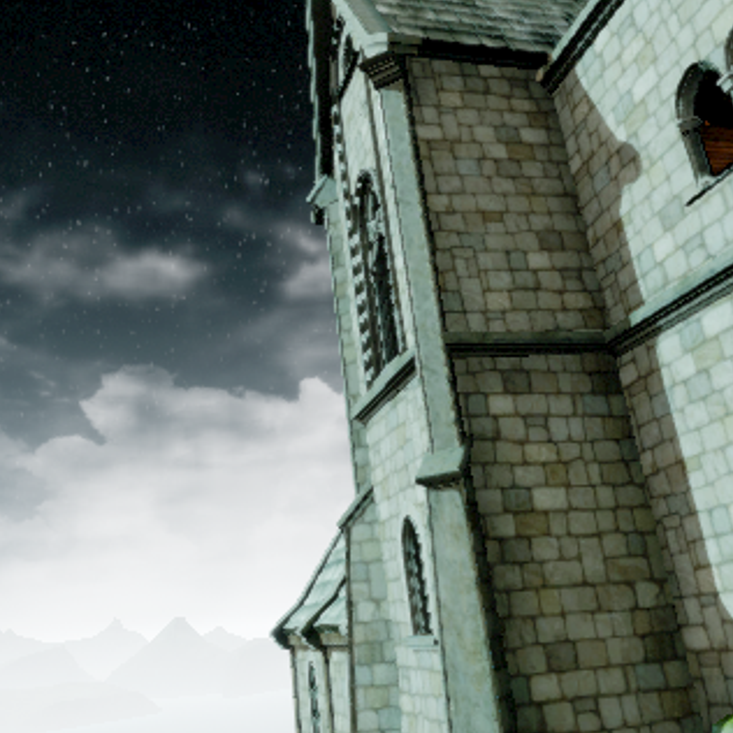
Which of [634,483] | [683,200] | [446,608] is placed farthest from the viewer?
[634,483]

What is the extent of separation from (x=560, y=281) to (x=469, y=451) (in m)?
3.53

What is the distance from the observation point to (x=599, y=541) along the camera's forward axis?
10936 millimetres

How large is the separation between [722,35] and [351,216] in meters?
7.29

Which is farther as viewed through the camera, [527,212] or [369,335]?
[369,335]

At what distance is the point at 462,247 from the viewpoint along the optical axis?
12.0m

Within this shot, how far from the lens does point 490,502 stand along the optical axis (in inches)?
419

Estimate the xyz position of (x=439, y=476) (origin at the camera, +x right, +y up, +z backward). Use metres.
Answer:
(0.99, -1.50, -10.22)

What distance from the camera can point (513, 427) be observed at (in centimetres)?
1116

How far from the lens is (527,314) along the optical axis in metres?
11.9

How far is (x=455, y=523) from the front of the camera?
10079mm

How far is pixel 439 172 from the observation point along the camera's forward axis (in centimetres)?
1241

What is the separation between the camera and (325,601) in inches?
719

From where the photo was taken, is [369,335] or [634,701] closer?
[634,701]

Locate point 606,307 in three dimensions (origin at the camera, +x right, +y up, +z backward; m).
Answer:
(3.92, 0.97, -12.35)

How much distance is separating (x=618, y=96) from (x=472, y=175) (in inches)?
100

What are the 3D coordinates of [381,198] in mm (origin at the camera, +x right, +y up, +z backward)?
(252, 2987, -13178)

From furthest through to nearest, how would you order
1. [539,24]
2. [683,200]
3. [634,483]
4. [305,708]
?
[305,708] > [539,24] > [634,483] > [683,200]

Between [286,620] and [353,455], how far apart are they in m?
9.31

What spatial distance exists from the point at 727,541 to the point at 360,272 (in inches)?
312

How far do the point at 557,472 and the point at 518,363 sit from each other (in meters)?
1.74

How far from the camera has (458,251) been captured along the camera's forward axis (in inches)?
470
